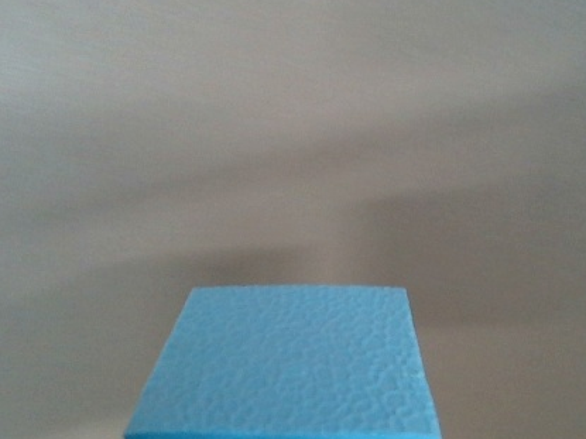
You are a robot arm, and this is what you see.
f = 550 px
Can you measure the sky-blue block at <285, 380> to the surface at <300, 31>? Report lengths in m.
Straight line: 0.126 m.

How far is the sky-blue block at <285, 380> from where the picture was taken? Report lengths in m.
That's 0.121 m.

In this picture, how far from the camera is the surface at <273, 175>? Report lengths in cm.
The depth is 21.3 cm.

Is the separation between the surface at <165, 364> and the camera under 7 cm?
No.

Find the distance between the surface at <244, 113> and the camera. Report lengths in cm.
Close to 20.6 cm.

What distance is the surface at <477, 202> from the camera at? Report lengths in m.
I'd say 0.213 m.

